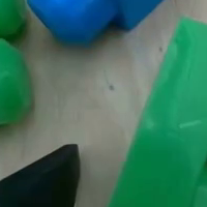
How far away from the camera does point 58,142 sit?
0.107m

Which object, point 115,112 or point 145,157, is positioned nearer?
point 145,157

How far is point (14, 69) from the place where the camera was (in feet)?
0.297

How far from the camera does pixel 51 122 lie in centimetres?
10.9

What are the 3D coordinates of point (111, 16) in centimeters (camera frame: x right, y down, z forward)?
(0.3, -2.6, 10.1)

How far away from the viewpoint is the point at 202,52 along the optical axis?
3.08 inches

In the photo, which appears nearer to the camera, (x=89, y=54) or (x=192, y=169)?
(x=192, y=169)

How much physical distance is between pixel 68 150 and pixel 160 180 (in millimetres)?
36

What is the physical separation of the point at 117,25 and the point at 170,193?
0.061 m

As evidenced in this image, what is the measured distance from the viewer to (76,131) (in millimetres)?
107

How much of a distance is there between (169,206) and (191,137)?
1.6cm

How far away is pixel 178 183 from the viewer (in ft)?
0.243

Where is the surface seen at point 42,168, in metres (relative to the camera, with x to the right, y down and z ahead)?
(-0.015, 0.016, 0.088)

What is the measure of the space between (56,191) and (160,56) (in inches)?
2.08

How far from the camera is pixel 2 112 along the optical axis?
0.305 feet

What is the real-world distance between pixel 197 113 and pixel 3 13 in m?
0.062

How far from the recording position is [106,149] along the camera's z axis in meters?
0.104

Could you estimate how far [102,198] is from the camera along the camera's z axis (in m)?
0.101

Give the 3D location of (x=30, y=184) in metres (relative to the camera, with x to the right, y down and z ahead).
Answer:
(-0.016, 0.018, 0.079)

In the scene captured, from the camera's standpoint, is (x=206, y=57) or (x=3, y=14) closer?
(x=206, y=57)
